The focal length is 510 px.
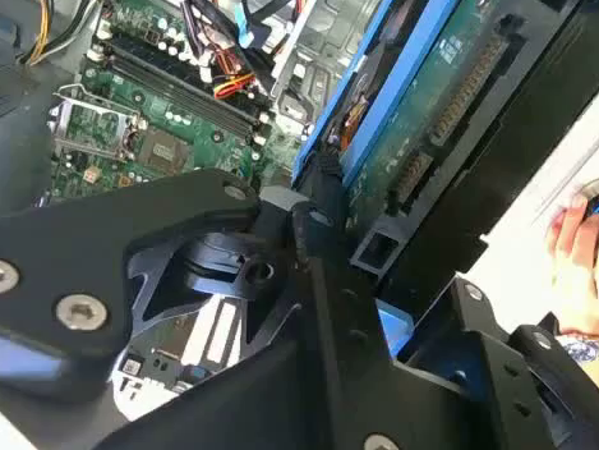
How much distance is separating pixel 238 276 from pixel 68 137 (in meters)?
0.415

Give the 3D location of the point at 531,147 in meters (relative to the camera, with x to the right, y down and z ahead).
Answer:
(0.051, -0.017, 0.109)

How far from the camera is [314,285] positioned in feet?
0.294

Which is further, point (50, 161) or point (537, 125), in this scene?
point (50, 161)

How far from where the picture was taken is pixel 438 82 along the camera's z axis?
4.54 inches

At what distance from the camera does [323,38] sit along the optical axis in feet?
0.953

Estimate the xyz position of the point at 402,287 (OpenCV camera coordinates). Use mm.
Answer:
(27, 16, 129)

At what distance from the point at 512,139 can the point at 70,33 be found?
16.61 inches

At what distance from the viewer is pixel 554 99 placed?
10.4 centimetres

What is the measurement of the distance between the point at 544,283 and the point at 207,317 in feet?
1.199

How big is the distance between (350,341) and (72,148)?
1.529 ft

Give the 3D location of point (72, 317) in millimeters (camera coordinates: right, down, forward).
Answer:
(-29, 12, 66)

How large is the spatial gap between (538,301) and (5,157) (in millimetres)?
535

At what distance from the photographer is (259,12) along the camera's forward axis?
0.386m

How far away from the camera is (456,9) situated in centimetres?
12.1

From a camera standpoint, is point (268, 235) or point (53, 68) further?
point (53, 68)

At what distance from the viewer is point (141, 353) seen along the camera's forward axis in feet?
1.464

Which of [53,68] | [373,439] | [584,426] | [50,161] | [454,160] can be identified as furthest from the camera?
[50,161]

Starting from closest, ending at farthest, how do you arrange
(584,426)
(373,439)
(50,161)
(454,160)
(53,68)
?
(373,439), (584,426), (454,160), (53,68), (50,161)

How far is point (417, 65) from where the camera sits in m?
0.131

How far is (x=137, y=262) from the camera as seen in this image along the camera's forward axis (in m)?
0.090
